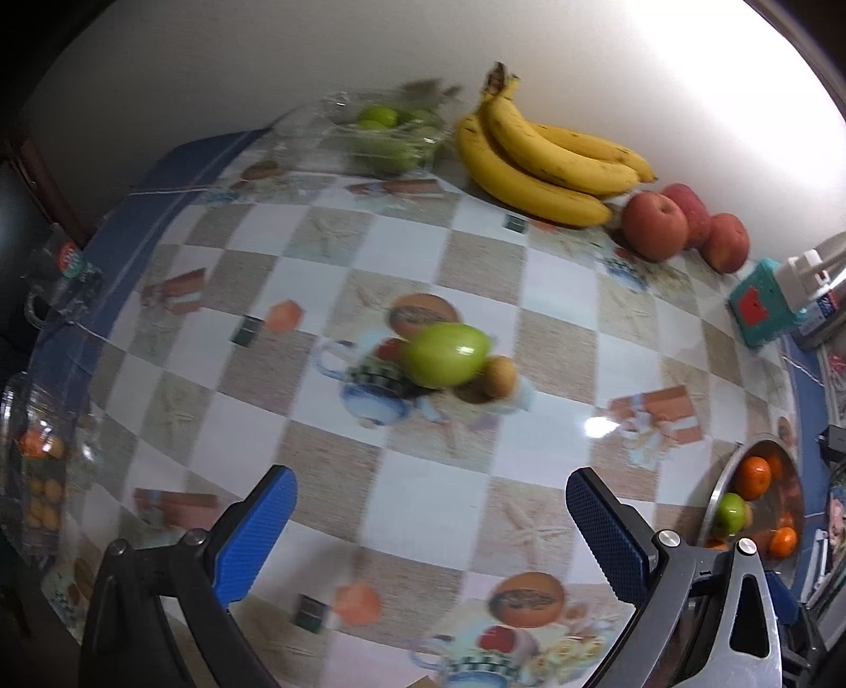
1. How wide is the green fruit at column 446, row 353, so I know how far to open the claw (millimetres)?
54
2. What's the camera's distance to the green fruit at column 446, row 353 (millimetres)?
185
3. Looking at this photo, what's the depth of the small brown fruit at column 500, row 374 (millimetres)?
194
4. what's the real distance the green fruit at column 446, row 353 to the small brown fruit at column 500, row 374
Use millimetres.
37
